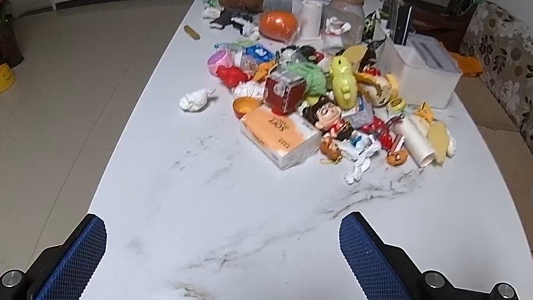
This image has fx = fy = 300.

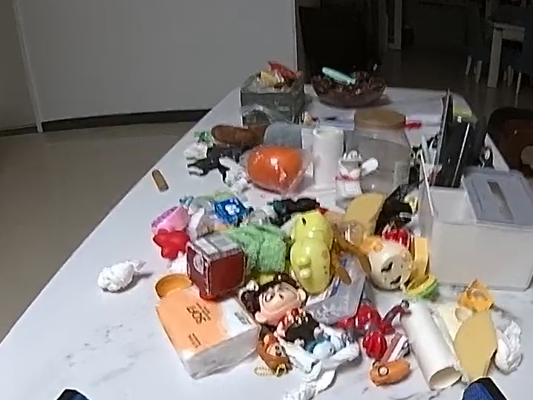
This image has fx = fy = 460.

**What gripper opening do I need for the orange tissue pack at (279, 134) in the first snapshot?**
Approximately 12.0 centimetres.

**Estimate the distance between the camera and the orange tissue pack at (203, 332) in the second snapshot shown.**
The camera is 49.9 centimetres from the orange tissue pack at (203, 332) in the second snapshot shown.

